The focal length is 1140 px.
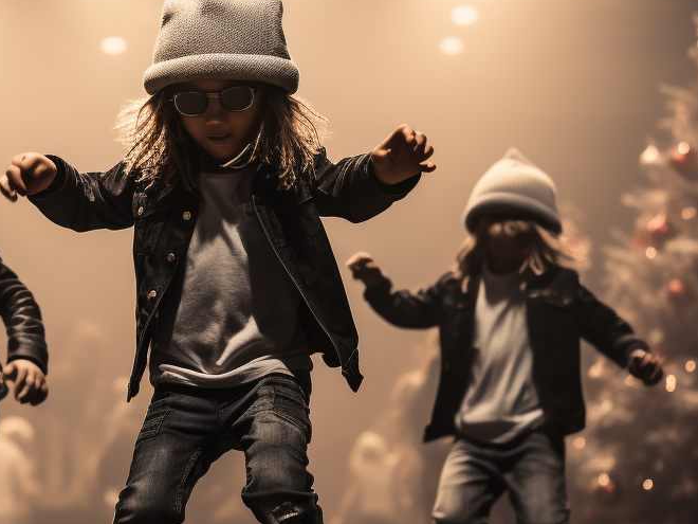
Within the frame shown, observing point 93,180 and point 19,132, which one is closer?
point 93,180

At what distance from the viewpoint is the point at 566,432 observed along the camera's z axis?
155 inches

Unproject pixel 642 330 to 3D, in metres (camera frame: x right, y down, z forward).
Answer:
(1.80, 0.43, 7.34)

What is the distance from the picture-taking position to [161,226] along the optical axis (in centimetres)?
264

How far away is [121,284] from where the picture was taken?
8748 millimetres

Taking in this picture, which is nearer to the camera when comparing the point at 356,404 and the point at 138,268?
the point at 138,268

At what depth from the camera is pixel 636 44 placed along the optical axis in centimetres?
1028

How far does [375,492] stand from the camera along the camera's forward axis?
7.49 metres

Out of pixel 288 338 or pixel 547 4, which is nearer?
pixel 288 338

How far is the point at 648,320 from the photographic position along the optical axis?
7316 mm

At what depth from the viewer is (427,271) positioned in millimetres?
9718

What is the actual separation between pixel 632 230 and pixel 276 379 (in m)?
8.34

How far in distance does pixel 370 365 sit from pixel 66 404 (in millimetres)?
2623

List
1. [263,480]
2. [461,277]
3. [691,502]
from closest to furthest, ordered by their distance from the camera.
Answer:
[263,480] → [461,277] → [691,502]

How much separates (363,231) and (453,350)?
19.1 ft

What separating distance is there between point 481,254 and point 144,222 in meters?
1.83

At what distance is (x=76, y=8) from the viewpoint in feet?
29.4

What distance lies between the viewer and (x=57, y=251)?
8.91m

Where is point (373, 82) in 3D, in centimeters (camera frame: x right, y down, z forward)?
(19, -148, 961)

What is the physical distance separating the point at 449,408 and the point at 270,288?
59.0 inches

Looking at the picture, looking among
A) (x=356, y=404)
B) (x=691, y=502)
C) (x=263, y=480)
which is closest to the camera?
(x=263, y=480)

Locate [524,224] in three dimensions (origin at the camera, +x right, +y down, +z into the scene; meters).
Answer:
(0.62, -0.13, 4.20)

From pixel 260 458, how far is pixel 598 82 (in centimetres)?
855
